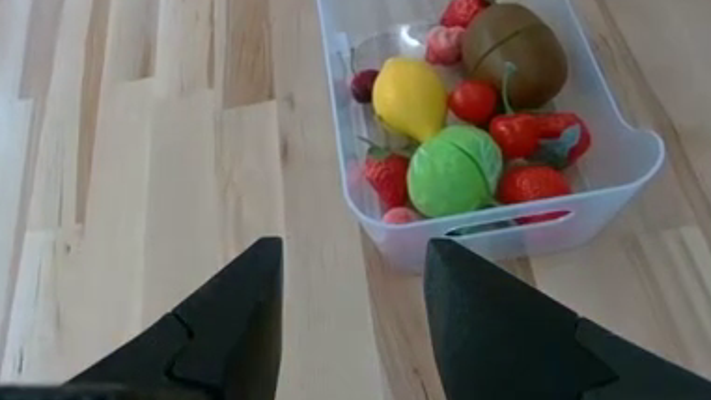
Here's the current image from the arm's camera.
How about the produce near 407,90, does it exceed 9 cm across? No
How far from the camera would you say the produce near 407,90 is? Roughly 342 mm.
